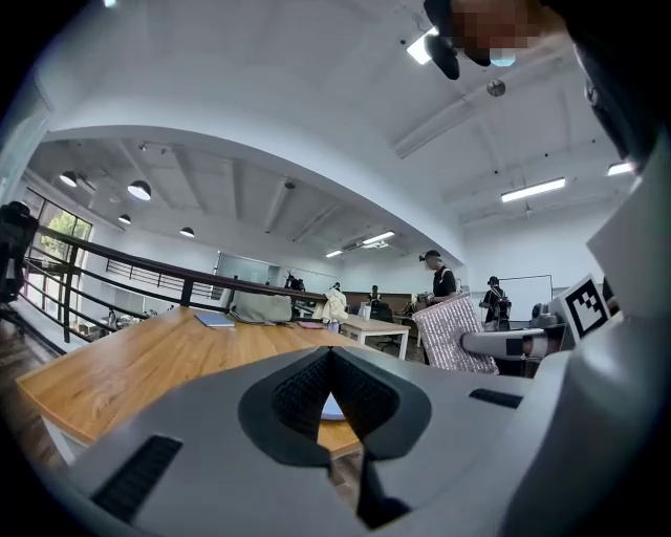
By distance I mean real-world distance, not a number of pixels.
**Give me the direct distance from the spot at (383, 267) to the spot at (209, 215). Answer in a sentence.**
The spot at (383, 267) and the spot at (209, 215) sit about 6.27 meters from each other.

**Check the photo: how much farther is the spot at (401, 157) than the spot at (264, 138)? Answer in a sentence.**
The depth of the spot at (401, 157) exceeds that of the spot at (264, 138) by 1.00 meters.

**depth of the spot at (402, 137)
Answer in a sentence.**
Along the camera's viewing axis, the spot at (402, 137) is 1.96 meters out.

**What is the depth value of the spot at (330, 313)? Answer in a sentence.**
Measured from the camera, the spot at (330, 313) is 1.30 meters away.

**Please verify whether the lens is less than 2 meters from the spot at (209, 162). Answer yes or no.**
no

